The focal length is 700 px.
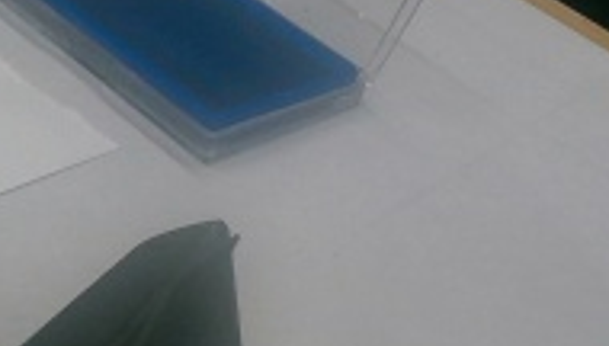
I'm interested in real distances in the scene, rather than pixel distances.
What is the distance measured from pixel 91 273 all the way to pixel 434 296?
0.105m

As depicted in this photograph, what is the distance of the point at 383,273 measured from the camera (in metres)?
0.235

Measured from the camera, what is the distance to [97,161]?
0.250m

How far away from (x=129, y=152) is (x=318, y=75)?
0.085 metres

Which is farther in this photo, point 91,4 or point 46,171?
point 91,4

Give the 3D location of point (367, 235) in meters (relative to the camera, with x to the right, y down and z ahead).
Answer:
(0.023, 0.022, 0.248)

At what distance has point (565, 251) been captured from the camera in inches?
10.50

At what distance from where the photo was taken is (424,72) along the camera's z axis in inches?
14.13

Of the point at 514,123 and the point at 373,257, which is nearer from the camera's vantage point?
the point at 373,257

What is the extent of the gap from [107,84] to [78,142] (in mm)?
36

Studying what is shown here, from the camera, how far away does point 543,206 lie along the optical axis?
288mm

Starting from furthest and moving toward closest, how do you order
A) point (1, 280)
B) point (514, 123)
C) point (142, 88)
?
point (514, 123)
point (142, 88)
point (1, 280)

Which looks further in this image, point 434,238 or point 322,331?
point 434,238

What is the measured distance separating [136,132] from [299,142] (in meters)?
0.060

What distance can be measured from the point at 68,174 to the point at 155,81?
0.048 metres

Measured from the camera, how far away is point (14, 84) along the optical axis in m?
0.273

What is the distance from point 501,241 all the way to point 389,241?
0.048m

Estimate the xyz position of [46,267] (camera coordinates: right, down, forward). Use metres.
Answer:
(-0.070, 0.027, 0.209)

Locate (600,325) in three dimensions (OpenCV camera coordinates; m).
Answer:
(0.107, 0.055, 0.235)

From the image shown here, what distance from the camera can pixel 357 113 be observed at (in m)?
0.312

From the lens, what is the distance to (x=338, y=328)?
0.211 metres

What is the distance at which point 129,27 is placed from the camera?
29.4cm

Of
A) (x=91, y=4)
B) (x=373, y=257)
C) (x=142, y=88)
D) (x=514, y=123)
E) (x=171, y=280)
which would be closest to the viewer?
(x=171, y=280)
